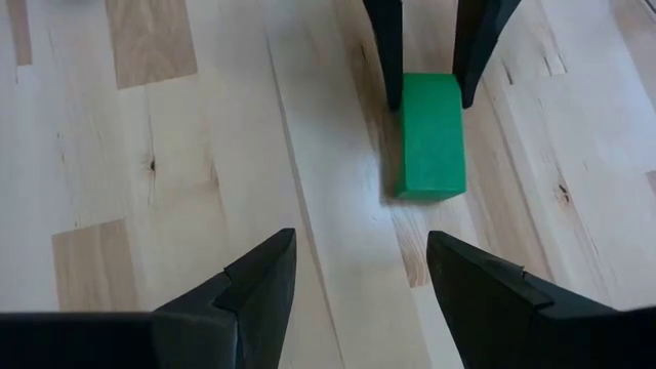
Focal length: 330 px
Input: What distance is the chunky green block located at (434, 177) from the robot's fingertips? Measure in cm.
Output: Roughly 6.4 cm.
